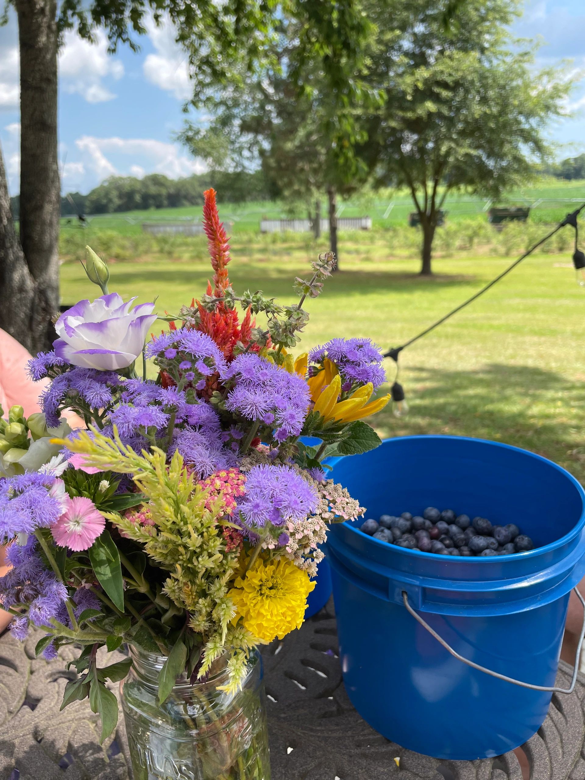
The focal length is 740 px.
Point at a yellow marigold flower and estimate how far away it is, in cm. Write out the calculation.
Pixel: (271, 598)
Edges: (248, 630), (295, 565)
Size in pixels = √((295 − 248)² + (630 − 565)²) = 80 px
Real size ≈ 5.0 cm
Depth = focal length × real size / size in pixels = 740 × 5.0 / 80 = 46.2 cm
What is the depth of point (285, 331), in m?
0.49
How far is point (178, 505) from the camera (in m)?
0.42
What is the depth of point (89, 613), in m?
0.47
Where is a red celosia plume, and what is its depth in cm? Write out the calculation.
Pixel: (216, 242)
Edges: (208, 189), (221, 294)
Size in pixels = √((221 − 208)² + (294 − 189)²) = 106 px
Real size ≈ 7.4 cm
Depth = focal length × real size / size in pixels = 740 × 7.4 / 106 = 51.7 cm
